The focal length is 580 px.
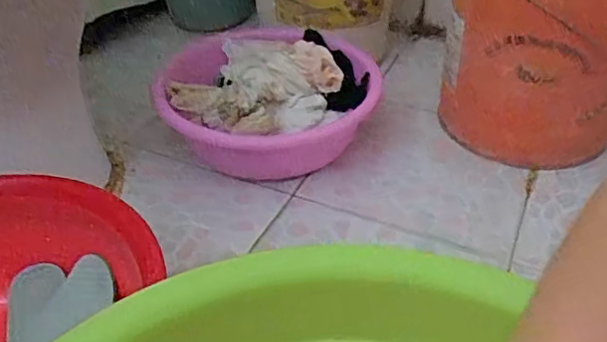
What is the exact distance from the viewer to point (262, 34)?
37.70 inches

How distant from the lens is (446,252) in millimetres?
739

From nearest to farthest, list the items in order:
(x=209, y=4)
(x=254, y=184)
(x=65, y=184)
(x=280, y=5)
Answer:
(x=65, y=184)
(x=254, y=184)
(x=280, y=5)
(x=209, y=4)

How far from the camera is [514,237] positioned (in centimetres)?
75.0

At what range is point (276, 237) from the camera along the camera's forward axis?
2.479 ft

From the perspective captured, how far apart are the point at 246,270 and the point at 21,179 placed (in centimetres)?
30.8

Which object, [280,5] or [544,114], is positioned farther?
[280,5]

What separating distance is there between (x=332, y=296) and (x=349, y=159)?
42.9cm

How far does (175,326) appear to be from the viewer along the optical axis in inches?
15.65

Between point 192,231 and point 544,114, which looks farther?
point 544,114

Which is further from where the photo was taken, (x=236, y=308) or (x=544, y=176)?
(x=544, y=176)

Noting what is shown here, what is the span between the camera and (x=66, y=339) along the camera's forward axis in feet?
1.21

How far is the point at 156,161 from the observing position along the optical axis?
0.84m

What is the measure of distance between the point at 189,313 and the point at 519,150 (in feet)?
2.05

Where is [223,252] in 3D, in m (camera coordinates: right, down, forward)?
(-0.100, 0.102, 0.721)

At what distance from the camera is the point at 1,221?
601 mm

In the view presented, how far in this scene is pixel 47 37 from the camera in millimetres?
720

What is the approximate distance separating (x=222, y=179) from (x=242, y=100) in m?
0.14

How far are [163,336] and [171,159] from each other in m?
0.48

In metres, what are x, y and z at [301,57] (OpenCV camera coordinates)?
(-0.004, -0.165, 0.835)

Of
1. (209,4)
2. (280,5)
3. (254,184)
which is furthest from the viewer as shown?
(209,4)

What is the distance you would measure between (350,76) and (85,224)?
44.4 centimetres

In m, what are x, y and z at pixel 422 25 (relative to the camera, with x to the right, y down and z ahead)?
(0.267, -0.327, 1.292)
